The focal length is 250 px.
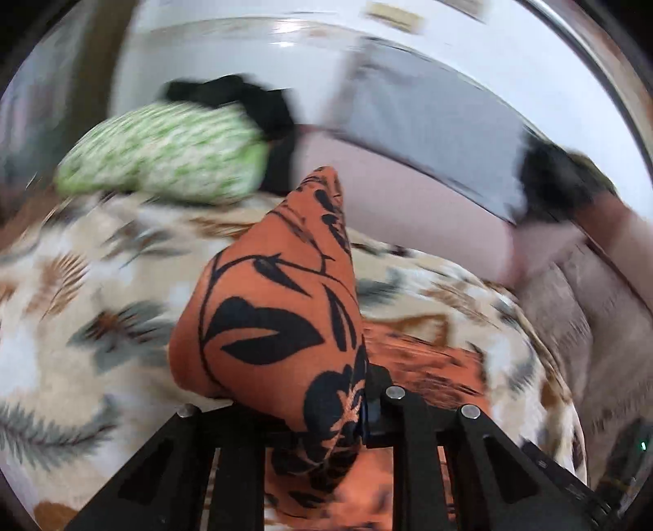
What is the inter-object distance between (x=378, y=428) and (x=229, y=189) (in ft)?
1.474

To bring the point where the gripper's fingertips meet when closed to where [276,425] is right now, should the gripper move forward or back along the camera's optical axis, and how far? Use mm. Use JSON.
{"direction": "back", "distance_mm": 67}

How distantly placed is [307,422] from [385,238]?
549 millimetres

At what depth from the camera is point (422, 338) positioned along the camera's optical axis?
37.8cm

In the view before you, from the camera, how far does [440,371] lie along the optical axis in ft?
0.979

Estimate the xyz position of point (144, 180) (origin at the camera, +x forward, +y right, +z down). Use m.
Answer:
(0.366, -0.354, -0.196)

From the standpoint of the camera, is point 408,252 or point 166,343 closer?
point 166,343

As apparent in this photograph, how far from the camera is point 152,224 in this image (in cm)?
35.5

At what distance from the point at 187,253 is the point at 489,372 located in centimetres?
54.6

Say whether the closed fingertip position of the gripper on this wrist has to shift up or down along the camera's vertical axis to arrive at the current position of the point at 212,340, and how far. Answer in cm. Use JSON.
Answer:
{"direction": "up", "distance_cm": 2.1}

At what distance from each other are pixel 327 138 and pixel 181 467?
0.674 m

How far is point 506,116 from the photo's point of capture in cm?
49.8

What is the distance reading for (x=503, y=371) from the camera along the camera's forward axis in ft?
1.186

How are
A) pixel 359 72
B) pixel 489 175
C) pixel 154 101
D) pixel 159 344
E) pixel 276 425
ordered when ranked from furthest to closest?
pixel 489 175
pixel 359 72
pixel 154 101
pixel 159 344
pixel 276 425

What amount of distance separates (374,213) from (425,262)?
0.165 m

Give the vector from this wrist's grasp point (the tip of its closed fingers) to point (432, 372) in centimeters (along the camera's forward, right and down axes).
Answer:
(16.4, 14.2, 8.7)

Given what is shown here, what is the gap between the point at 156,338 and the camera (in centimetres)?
22.7

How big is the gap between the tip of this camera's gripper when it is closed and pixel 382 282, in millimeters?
337

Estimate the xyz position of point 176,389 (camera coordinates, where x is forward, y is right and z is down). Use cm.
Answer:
(19.6, -14.5, 10.6)

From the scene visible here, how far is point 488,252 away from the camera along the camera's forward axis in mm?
571

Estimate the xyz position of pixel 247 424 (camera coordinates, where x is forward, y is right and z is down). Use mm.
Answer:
(63, -23, 43)

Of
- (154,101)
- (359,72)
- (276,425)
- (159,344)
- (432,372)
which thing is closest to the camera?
(276,425)

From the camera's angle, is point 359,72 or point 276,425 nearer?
point 276,425

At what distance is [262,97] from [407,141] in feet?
1.267

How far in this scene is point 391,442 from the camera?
6.4 cm

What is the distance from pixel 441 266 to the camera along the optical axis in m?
0.559

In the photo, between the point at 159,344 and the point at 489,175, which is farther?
the point at 489,175
